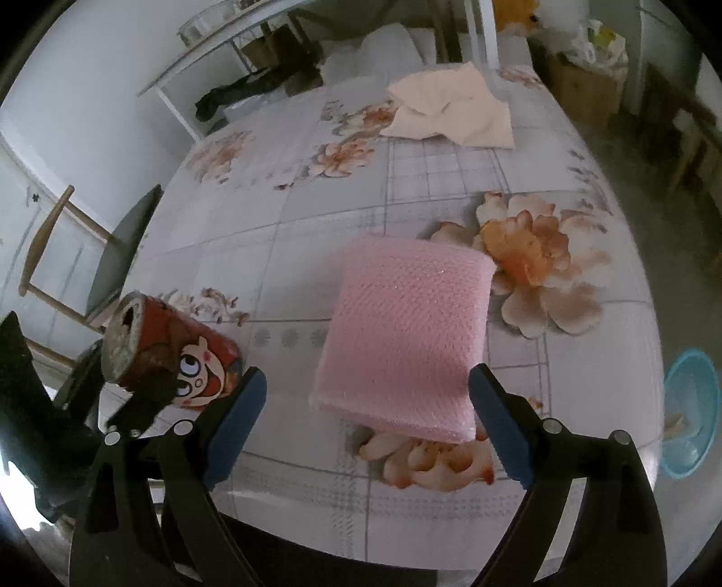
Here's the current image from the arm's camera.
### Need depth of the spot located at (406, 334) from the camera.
125 mm.

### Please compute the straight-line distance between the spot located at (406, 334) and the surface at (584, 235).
159 mm.

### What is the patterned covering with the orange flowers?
It is a tablecloth.

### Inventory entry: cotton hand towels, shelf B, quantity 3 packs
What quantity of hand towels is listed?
The listed quantity is 3 packs.

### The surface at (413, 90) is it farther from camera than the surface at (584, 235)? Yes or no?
Yes.

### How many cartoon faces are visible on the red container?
There is one cartoon face on it.

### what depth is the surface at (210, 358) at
152 mm.

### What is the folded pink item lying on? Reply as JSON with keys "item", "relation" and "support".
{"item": "folded pink item", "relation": "on", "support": "table"}

